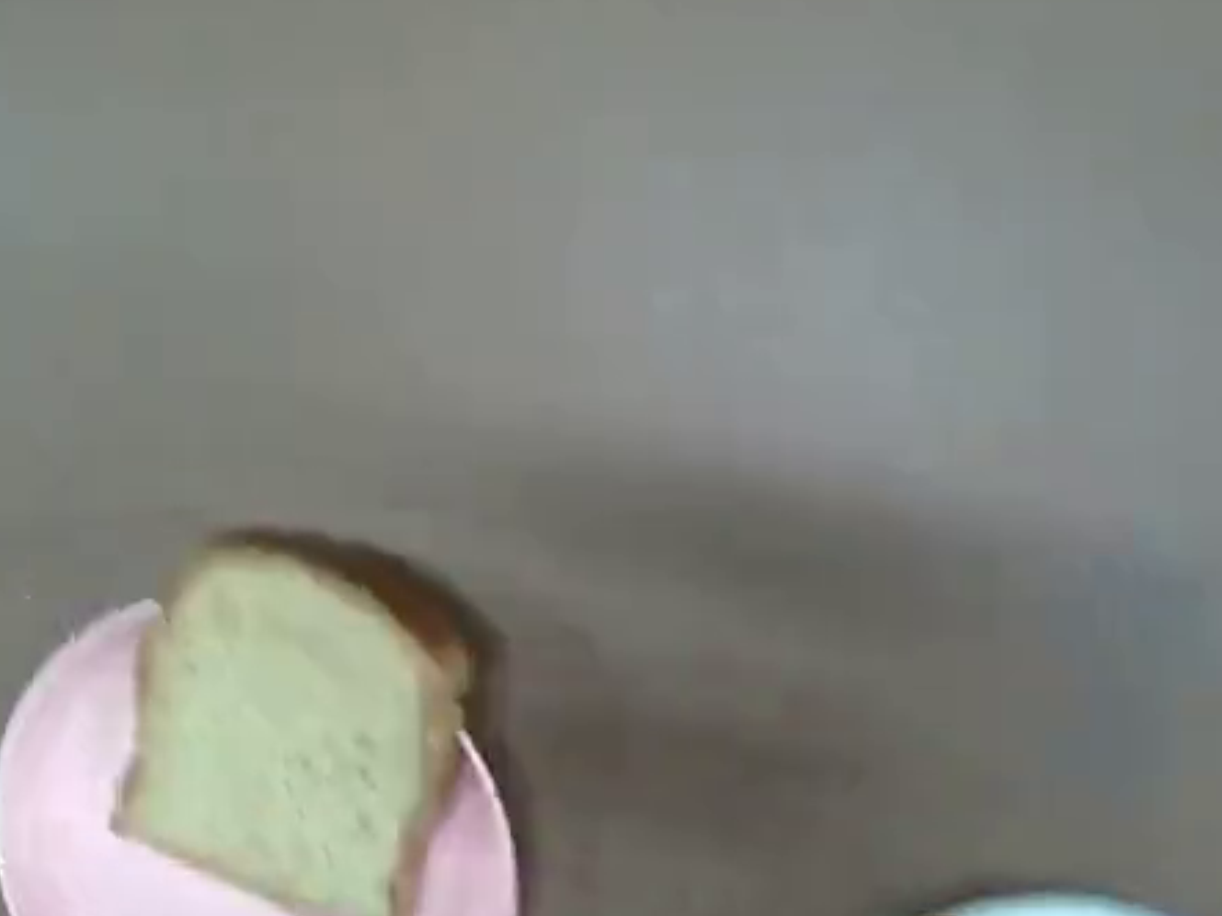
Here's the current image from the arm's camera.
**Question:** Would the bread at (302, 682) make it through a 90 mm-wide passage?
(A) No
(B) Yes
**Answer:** (A) No

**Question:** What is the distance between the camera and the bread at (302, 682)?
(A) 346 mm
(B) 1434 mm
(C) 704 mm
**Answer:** (A) 346 mm

